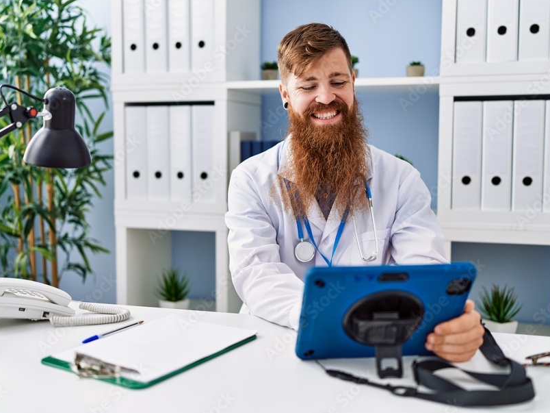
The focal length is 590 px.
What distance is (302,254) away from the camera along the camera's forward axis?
1.68m

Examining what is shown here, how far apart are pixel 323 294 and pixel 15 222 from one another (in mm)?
2059

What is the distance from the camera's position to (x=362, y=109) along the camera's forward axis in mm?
2634

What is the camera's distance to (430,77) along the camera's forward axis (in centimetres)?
221

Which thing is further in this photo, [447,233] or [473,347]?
[447,233]

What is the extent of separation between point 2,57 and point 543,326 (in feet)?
8.42

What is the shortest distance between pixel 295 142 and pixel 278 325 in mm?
683

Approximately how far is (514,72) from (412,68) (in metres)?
0.37

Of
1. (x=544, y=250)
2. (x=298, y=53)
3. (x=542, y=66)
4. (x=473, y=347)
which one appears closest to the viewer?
(x=473, y=347)

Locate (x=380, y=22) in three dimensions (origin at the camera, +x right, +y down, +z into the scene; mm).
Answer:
(451, -787, 2552)

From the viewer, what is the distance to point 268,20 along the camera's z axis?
8.78 ft

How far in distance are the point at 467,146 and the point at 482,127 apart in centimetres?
8

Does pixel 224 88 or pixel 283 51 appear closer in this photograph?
pixel 283 51

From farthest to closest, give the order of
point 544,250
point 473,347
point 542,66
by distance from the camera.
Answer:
point 544,250
point 542,66
point 473,347

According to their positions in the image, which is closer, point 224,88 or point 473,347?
point 473,347

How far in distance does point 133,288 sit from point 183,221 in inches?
16.2

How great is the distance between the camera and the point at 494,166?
86.0 inches

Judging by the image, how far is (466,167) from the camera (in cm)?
221

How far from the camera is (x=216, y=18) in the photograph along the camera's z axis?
91.3 inches

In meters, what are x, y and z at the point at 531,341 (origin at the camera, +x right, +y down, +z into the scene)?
(0.53, 0.28, 1.24)

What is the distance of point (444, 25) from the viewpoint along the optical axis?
2.17 m

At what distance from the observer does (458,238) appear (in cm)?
223

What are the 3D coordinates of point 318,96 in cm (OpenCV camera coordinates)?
(13, -33, 178)
